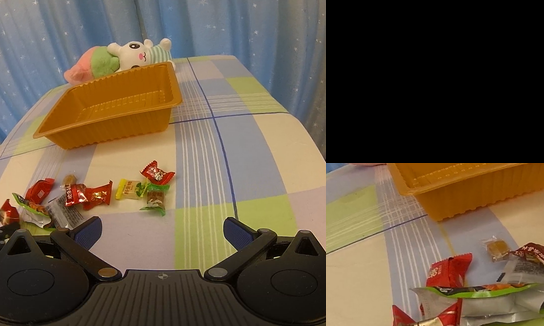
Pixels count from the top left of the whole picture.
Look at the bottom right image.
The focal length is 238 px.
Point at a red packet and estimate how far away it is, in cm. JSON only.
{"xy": [448, 275], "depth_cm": 21.4}
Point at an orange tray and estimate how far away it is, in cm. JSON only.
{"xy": [499, 186], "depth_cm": 27.7}
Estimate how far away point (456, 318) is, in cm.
15.2
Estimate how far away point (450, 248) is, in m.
0.275
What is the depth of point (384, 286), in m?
0.263
